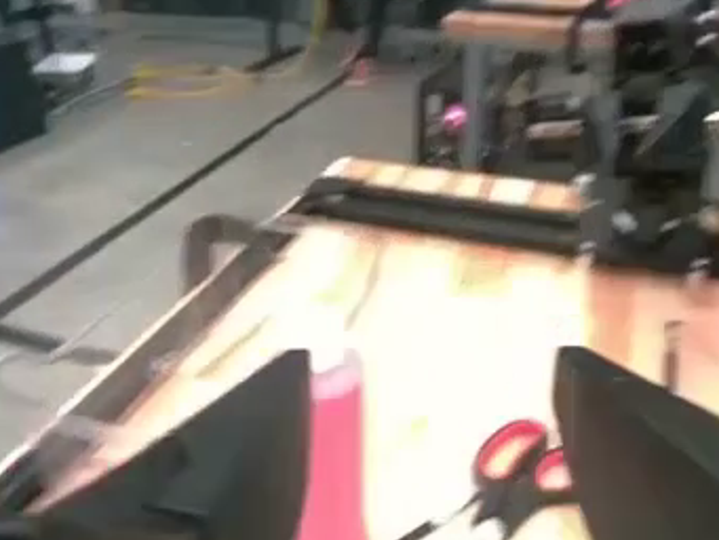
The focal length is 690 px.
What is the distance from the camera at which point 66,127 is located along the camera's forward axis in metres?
3.947

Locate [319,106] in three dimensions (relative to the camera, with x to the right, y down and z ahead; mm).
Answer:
(-239, -991, 4150)

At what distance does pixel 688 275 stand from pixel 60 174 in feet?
10.688

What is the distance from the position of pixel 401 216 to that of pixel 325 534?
46.2 cm

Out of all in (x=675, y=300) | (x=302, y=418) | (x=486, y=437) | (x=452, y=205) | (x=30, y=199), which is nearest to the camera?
(x=302, y=418)

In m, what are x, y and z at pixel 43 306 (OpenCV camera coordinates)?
(-1.056, 0.123, 2.315)

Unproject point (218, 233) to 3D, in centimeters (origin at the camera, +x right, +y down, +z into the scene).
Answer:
(-14.5, -3.8, 71.0)

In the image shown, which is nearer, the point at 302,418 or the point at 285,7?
the point at 302,418

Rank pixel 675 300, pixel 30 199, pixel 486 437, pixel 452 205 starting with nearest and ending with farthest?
pixel 486 437, pixel 675 300, pixel 452 205, pixel 30 199

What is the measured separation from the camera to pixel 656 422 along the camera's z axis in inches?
3.04

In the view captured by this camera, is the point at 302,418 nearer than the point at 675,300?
Yes

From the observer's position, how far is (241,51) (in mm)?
5156

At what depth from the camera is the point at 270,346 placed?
1.952ft

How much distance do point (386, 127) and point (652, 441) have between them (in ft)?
12.458

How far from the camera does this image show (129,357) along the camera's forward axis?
54.8 cm

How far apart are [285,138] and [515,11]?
6.113 ft

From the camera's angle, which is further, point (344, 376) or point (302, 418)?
point (344, 376)

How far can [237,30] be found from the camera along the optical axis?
206.64 inches

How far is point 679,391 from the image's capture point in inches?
20.95

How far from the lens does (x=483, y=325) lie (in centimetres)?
61.8

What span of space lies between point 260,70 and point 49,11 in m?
1.405

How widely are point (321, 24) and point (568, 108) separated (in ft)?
15.020

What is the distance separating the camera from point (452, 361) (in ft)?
1.880
